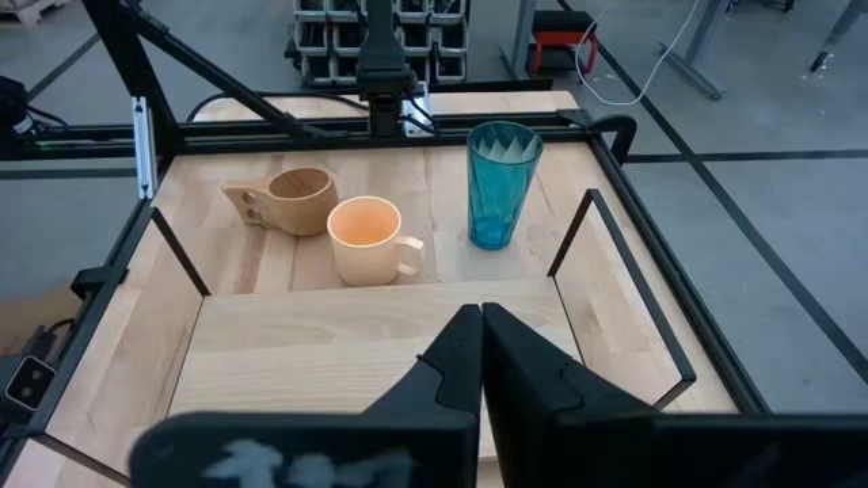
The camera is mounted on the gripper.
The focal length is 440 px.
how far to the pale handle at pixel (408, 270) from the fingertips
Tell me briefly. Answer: Straight-line range from the fingertips to the pale handle at pixel (408, 270): 44.1 cm.
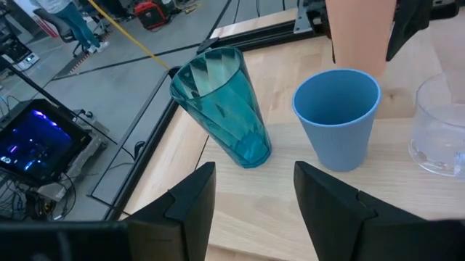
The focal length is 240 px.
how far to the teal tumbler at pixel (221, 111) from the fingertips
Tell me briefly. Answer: Straight-line range from the fingertips to the teal tumbler at pixel (221, 111): 14.8 cm.
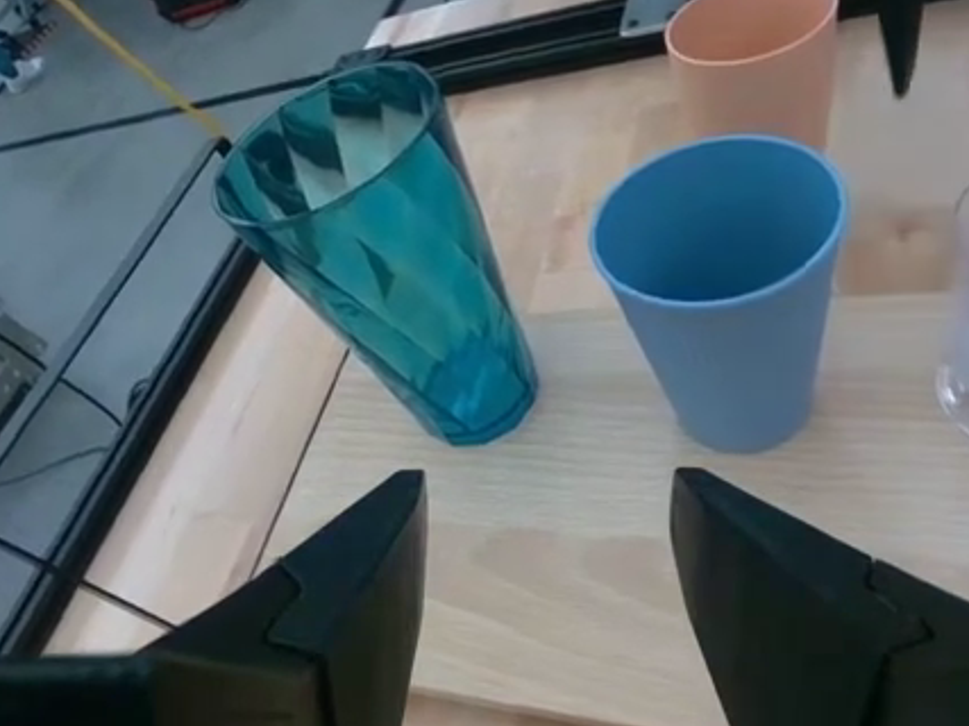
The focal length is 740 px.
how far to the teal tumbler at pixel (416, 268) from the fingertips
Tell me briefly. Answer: Straight-line range from the fingertips to the teal tumbler at pixel (416, 268): 16.8 cm.
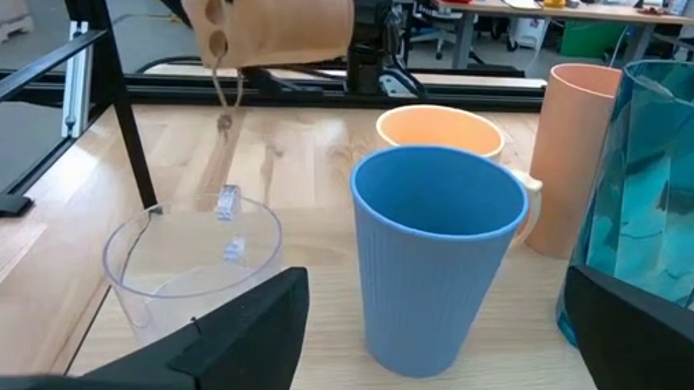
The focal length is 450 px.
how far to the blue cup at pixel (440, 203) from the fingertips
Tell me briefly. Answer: Straight-line range from the fingertips to the blue cup at pixel (440, 203): 14.2 cm.
